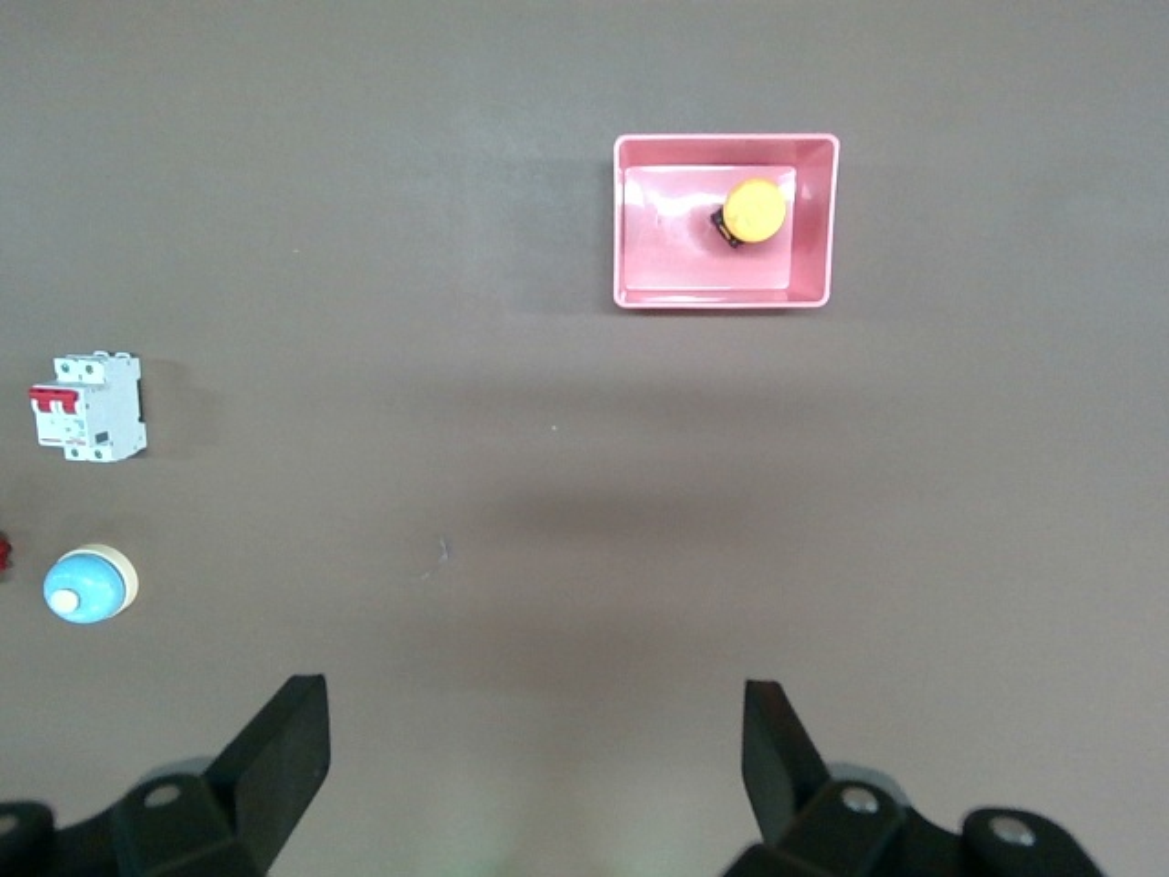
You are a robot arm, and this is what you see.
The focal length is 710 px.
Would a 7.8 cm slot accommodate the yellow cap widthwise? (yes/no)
yes

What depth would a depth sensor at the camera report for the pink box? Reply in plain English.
Maybe 52.1 cm.

